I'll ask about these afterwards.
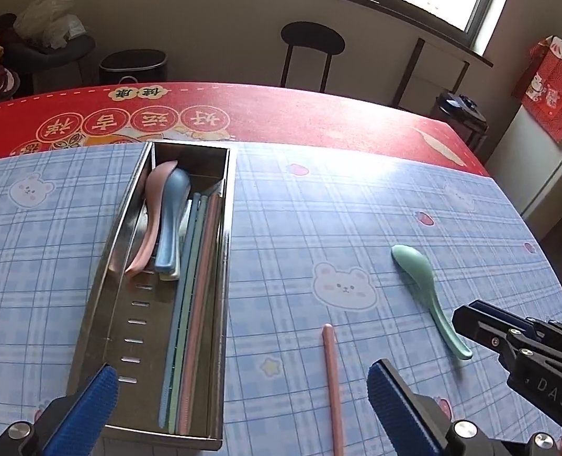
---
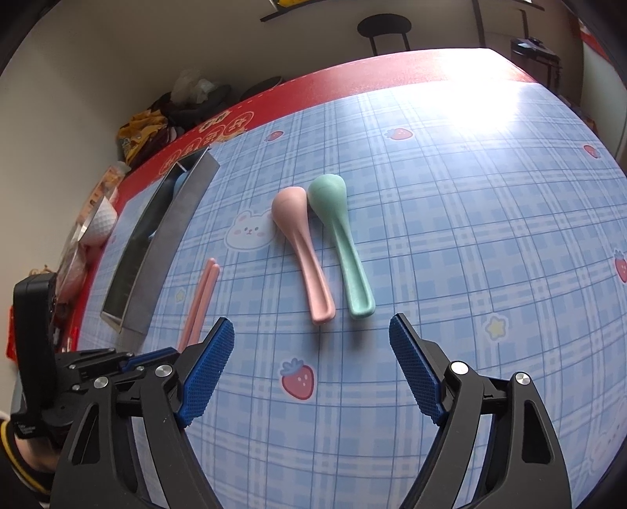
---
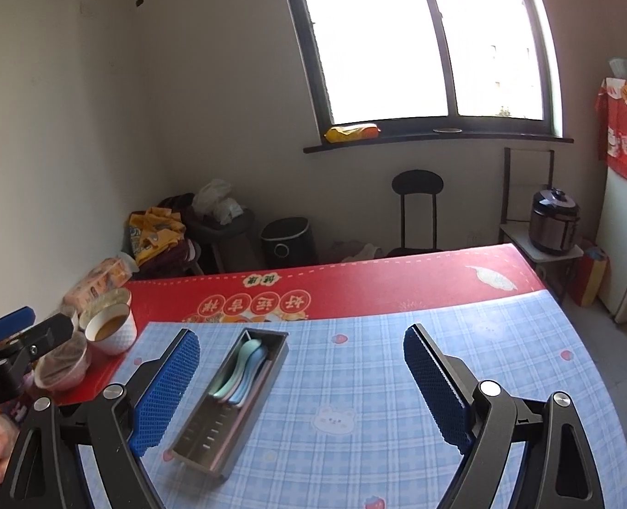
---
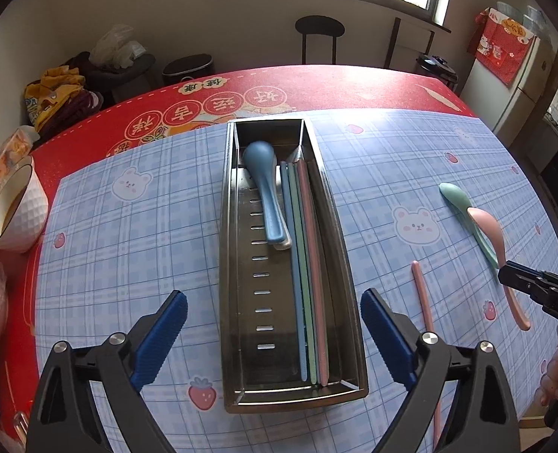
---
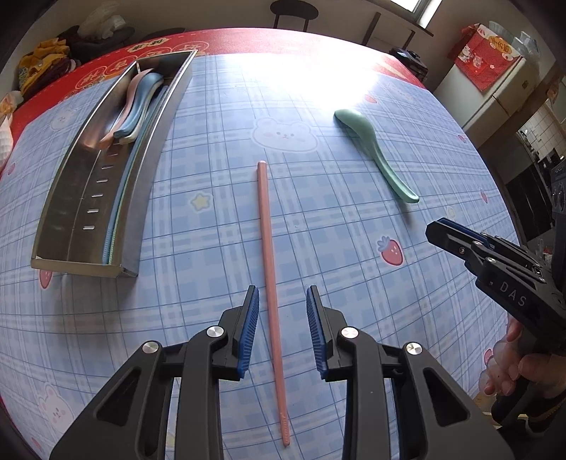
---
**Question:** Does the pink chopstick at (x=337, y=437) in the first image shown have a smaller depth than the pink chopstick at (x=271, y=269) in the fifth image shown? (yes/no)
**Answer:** No.

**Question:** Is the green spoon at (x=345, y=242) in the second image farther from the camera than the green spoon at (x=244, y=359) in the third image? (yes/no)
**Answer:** No.

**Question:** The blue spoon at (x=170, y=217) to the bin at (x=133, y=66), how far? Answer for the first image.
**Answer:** 35.3 inches.

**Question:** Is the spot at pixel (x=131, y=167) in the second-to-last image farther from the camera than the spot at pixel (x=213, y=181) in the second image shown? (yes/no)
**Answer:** No.

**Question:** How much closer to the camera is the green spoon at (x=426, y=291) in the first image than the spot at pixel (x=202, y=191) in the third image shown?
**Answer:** 36.5 inches.

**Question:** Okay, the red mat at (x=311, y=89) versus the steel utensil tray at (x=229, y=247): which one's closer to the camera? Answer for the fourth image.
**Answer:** The steel utensil tray.

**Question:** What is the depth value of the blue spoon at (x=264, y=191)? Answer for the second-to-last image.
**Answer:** 9.0 inches.

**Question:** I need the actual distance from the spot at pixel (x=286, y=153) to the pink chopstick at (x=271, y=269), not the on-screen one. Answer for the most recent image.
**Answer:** 4.3 inches.

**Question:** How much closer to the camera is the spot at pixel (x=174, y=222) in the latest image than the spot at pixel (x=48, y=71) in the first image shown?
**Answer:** 27.3 inches.

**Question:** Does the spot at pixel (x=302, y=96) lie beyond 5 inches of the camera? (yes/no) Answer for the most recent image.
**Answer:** Yes.

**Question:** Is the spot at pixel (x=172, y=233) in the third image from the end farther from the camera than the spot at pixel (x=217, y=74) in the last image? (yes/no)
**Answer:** Yes.

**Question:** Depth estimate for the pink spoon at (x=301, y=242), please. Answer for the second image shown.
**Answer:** 7.6 inches.

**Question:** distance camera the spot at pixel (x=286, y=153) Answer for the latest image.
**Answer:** 7.6 inches.

